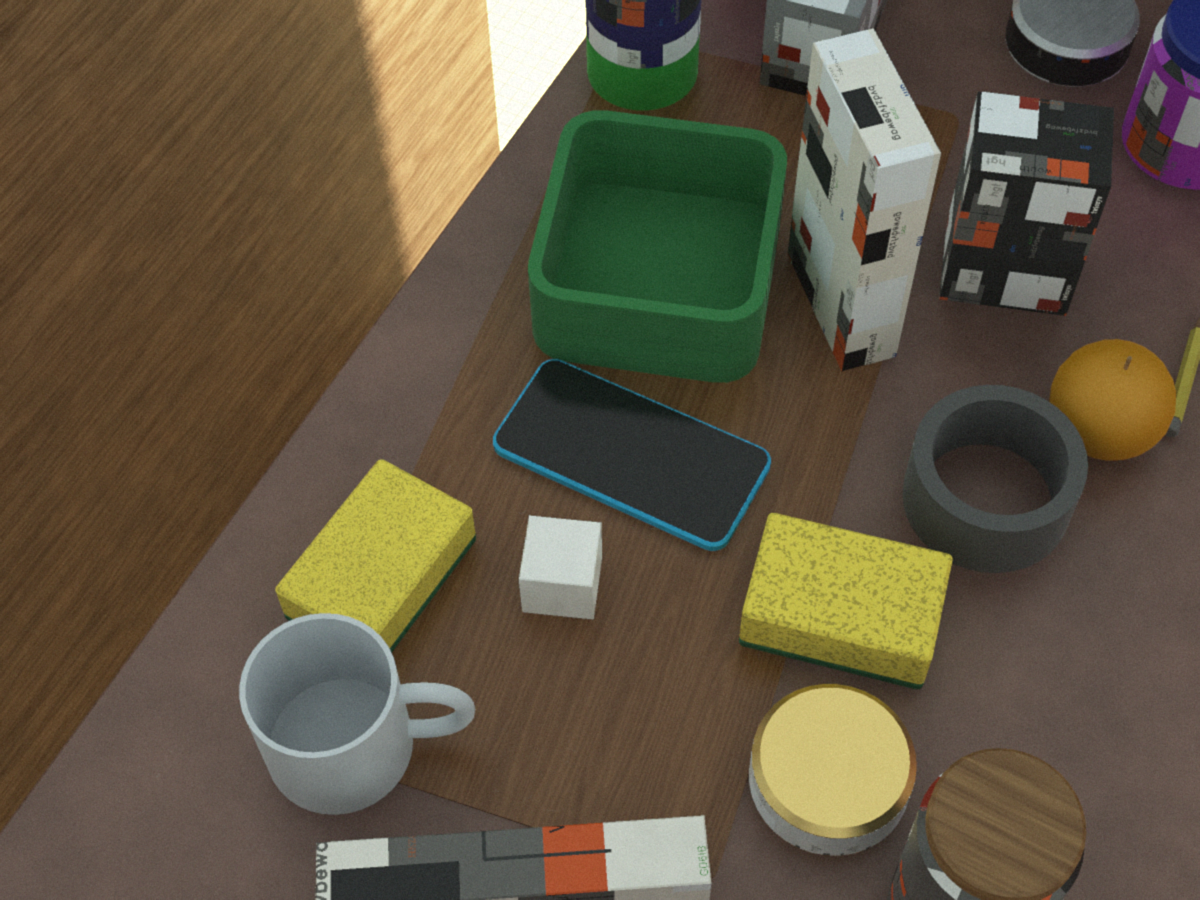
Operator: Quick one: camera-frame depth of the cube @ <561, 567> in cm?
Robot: about 97.9 centimetres
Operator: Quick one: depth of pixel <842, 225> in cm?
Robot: about 101.7 centimetres
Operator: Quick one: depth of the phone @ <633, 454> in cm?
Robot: about 105.5 centimetres
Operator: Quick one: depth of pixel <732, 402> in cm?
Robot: about 108.3 centimetres
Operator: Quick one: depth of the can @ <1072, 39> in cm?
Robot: about 119.3 centimetres
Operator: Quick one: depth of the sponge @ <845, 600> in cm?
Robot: about 96.8 centimetres
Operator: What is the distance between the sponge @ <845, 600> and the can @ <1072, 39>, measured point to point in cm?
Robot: about 45.7 centimetres
